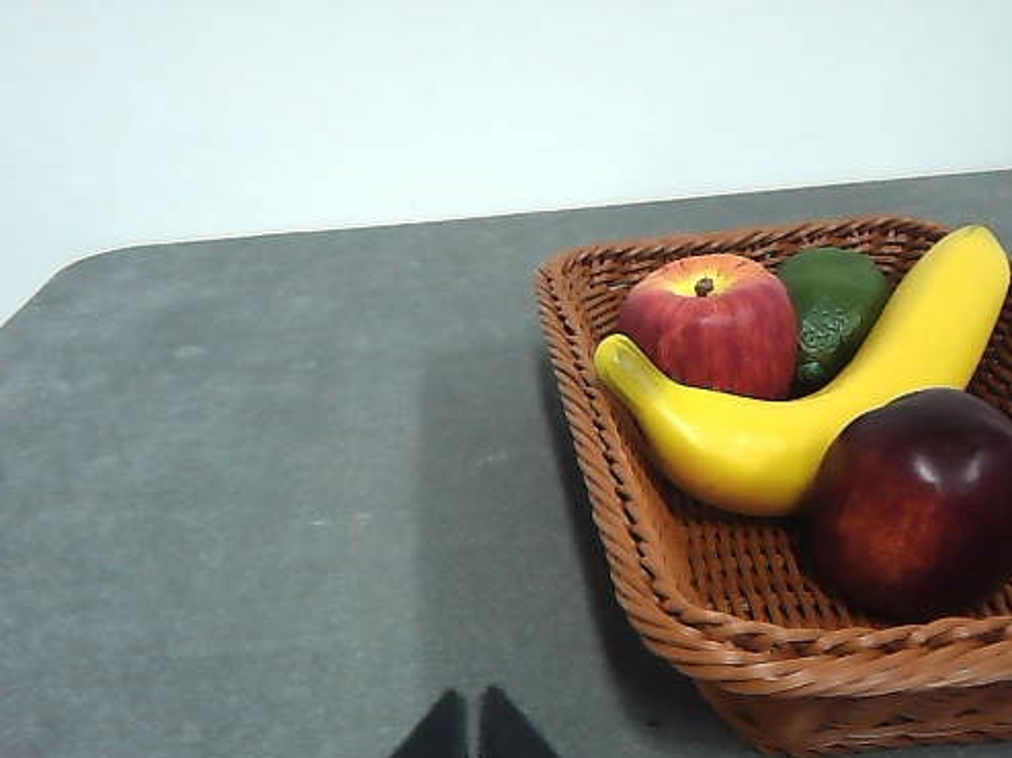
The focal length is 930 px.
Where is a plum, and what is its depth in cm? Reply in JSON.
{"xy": [920, 502], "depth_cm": 26.0}
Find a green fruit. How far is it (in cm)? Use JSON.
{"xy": [832, 308], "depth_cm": 38.0}
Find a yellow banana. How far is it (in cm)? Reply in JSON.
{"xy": [828, 392], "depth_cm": 32.5}
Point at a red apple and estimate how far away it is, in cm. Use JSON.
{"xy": [715, 326], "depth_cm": 33.5}
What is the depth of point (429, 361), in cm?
50.2
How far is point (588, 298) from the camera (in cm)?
42.7
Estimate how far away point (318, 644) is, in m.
0.315
